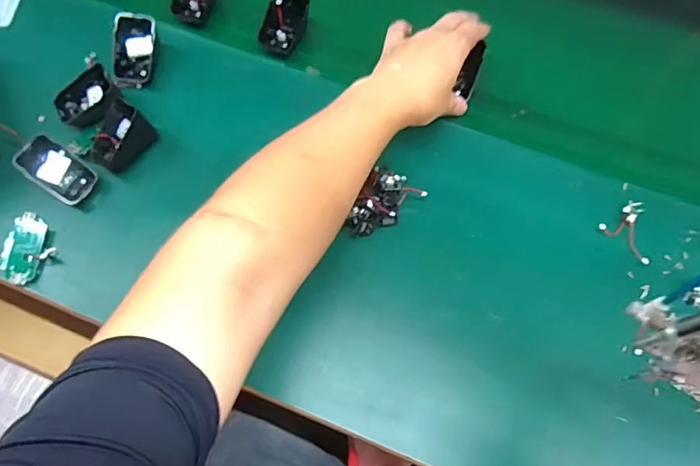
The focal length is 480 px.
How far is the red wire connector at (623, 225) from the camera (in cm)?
48.1
